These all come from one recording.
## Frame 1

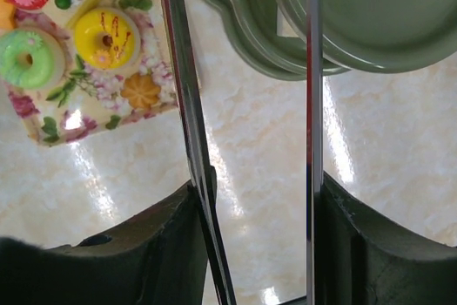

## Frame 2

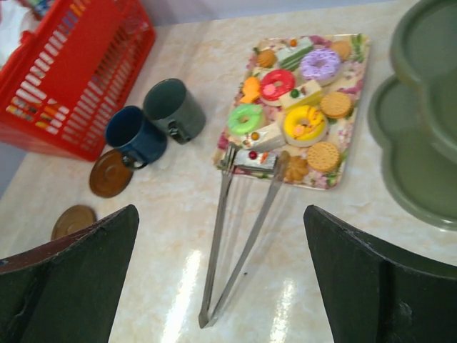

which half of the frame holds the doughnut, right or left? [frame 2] right
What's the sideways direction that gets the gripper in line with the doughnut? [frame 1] left
